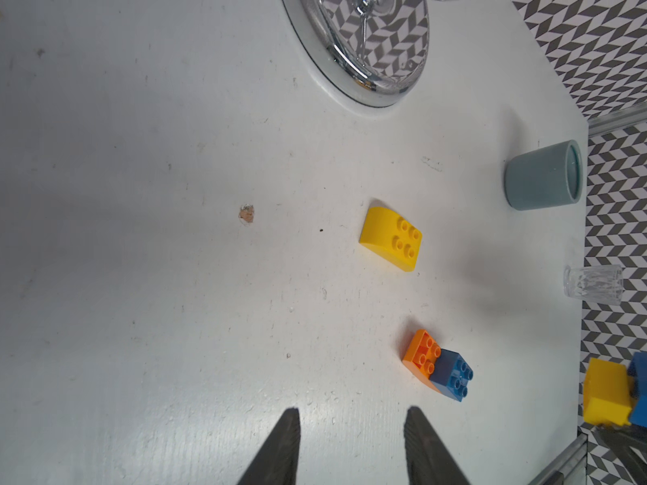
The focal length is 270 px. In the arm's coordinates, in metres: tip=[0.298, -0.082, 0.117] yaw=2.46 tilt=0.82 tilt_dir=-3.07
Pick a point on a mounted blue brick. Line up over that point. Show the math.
Mounted blue brick: at (451, 376)
Where the gripper would land: (240, 349)
Offset right in the picture ≈ 0.182 m
Offset up in the picture ≈ -0.045 m
Picture right, in the arm's axes = (cos(yaw), sin(yaw)) = (cos(2.46), sin(2.46)) = (-0.777, 0.630)
Picture up, in the arm's axes = (-sin(yaw), cos(yaw)) = (-0.630, -0.777)
Move = offset right × picture right + offset up × picture up = 0.182 × (-0.777, 0.630) + (-0.045) × (-0.630, -0.777) = (-0.113, 0.150) m
New position = tip + move = (0.298, -0.082) + (-0.113, 0.150) = (0.185, 0.068) m
Distance to move = √((-0.113)² + 0.150²) = 0.188 m
Already lined up (within 0.02 m)? 0.188 ≥ 0.02, so no
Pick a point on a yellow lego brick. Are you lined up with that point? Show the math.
Yellow lego brick: at (390, 238)
Where the gripper would land: (240, 349)
Offset right in the picture ≈ 0.116 m
Offset up in the picture ≈ 0.072 m
Picture right, in the arm's axes = (cos(yaw), sin(yaw)) = (cos(2.46), sin(2.46)) = (-0.777, 0.630)
Picture up, in the arm's axes = (-sin(yaw), cos(yaw)) = (-0.630, -0.777)
Move = offset right × picture right + offset up × picture up = 0.116 × (-0.777, 0.630) + 0.072 × (-0.630, -0.777) = (-0.135, 0.017) m
New position = tip + move = (0.298, -0.082) + (-0.135, 0.017) = (0.163, -0.065) m
Distance to move = √((-0.135)² + 0.017²) = 0.136 m
Lined up (within 0.02 m)? 0.136 ≥ 0.02, so no
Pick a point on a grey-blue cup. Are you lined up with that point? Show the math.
Grey-blue cup: at (543, 174)
Where the gripper would land: (240, 349)
Offset right in the picture ≈ 0.370 m
Offset up in the picture ≈ 0.166 m
Picture right, in the arm's axes = (cos(yaw), sin(yaw)) = (cos(2.46), sin(2.46)) = (-0.777, 0.630)
Picture up, in the arm's axes = (-sin(yaw), cos(yaw)) = (-0.630, -0.777)
Move = offset right × picture right + offset up × picture up = 0.370 × (-0.777, 0.630) + 0.166 × (-0.630, -0.777) = (-0.392, 0.104) m
New position = tip + move = (0.298, -0.082) + (-0.392, 0.104) = (-0.094, 0.022) m
Distance to move = √((-0.392)² + 0.104²) = 0.406 m
Lined up (within 0.02 m)? 0.406 ≥ 0.02, so no
